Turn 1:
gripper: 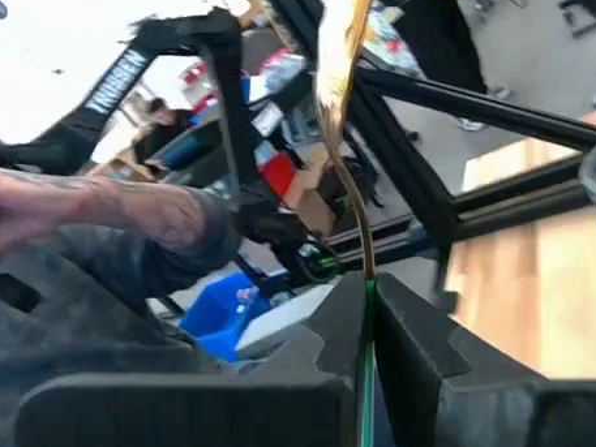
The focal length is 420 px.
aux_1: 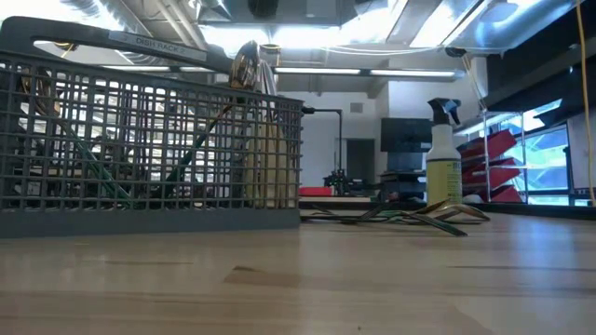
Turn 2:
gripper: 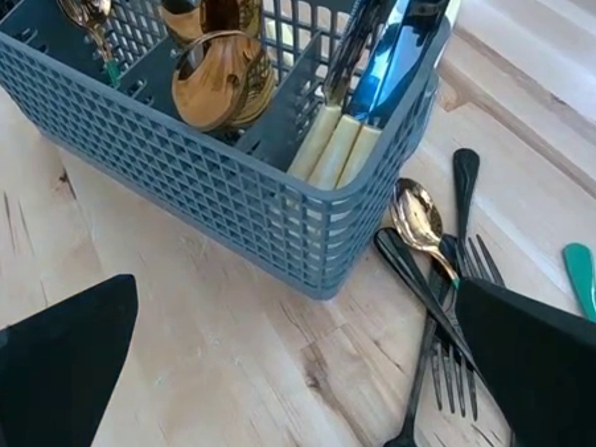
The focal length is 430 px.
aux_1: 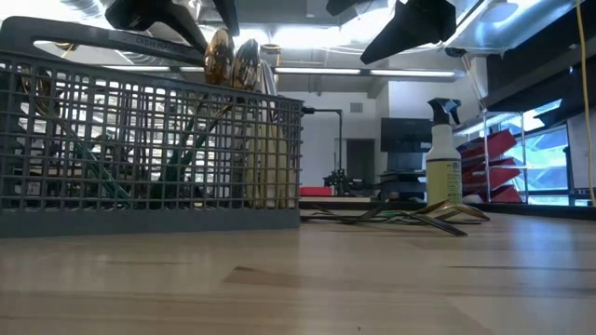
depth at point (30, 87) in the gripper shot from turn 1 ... 389.6 centimetres
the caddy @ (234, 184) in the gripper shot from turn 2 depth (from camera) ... 21.0 centimetres
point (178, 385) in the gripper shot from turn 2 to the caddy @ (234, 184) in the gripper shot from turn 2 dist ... 14.0 centimetres
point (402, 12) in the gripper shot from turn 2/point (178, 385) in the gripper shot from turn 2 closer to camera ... point (402, 12) in the gripper shot from turn 2
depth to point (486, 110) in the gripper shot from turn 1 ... 38.6 centimetres
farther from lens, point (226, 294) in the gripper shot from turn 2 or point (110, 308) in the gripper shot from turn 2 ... point (226, 294) in the gripper shot from turn 2
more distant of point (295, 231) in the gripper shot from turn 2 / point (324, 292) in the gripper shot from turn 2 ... point (324, 292) in the gripper shot from turn 2
